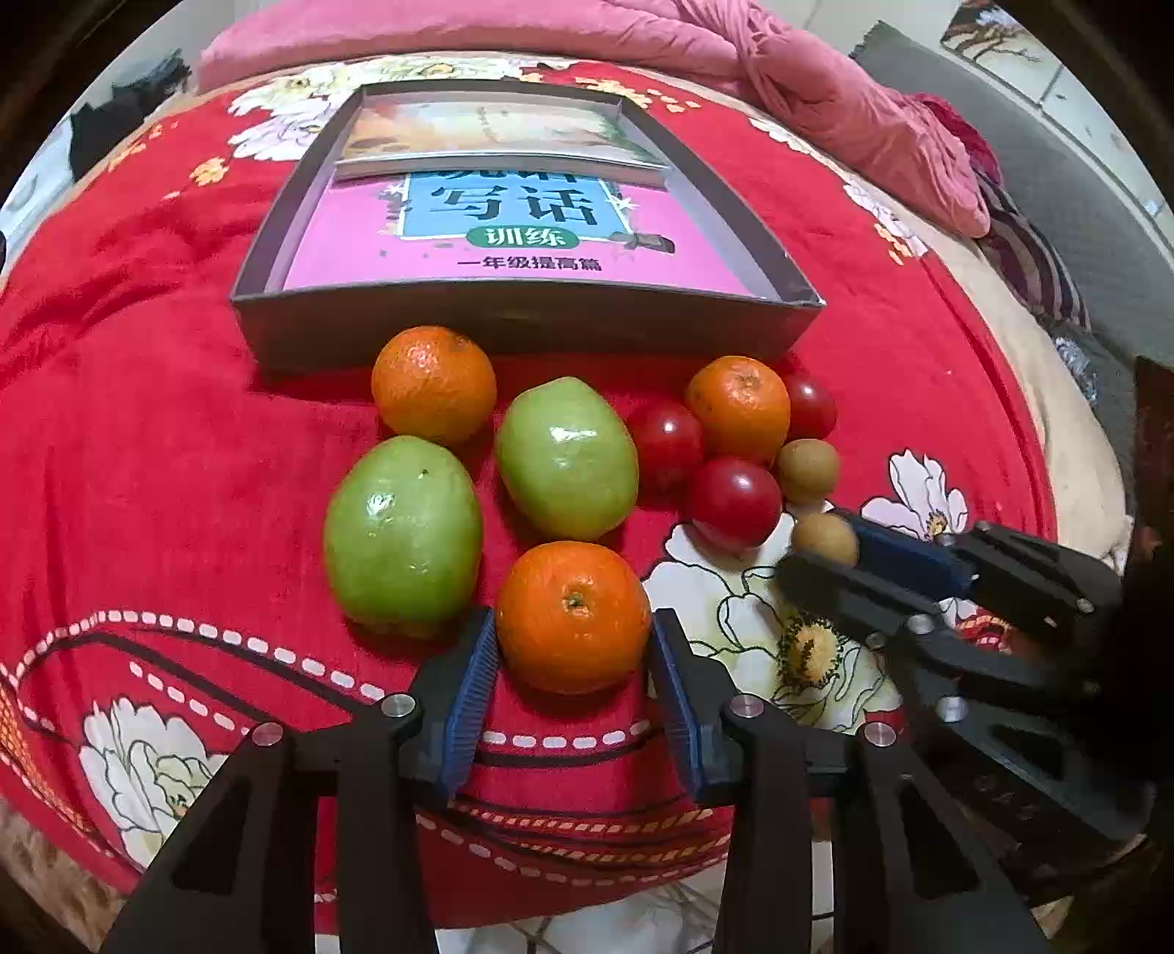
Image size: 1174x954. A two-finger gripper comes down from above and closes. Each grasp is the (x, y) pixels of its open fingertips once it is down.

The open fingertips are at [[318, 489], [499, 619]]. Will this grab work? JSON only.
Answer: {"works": true}

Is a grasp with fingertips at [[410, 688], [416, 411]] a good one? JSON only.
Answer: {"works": false, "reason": "blocked"}

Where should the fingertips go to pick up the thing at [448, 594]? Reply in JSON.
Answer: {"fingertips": [[302, 525], [519, 552]]}

